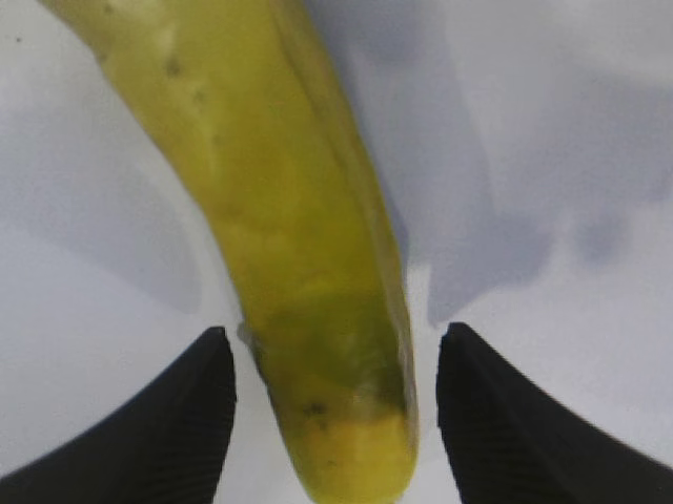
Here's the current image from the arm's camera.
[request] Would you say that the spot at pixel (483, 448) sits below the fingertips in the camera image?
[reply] Yes.
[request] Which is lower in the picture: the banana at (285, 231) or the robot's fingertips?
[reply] The robot's fingertips.
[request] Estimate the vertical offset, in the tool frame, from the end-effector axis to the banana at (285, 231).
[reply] Up by 0.036 metres.
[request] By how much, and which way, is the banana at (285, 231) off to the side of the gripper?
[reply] Left by 0.009 metres.
